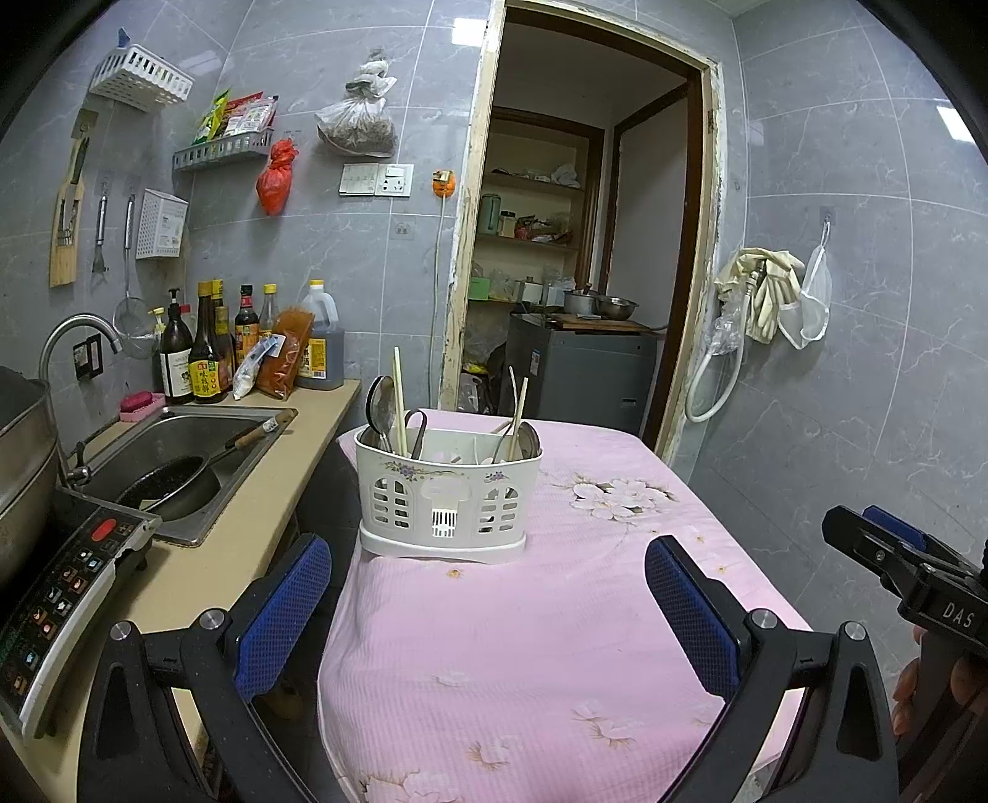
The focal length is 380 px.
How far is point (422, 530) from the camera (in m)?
0.37
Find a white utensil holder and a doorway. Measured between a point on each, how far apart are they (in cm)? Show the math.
White utensil holder: at (430, 506), depth ~ 35.9 cm
Doorway: at (609, 243), depth ~ 185.0 cm
Offset across the image ~ 132.4 cm
Depth offset = 185.0 - 35.9 = 149.1 cm
Total distance = sqrt(offset across the image**2 + depth offset**2) = sqrt(132.4**2 + 149.1**2) = 199.4 cm
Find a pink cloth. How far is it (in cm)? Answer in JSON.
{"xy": [536, 679], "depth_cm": 25.5}
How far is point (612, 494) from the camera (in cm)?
56.1
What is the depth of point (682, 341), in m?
1.04
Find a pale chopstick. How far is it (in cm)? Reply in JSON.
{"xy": [399, 419], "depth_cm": 37.5}
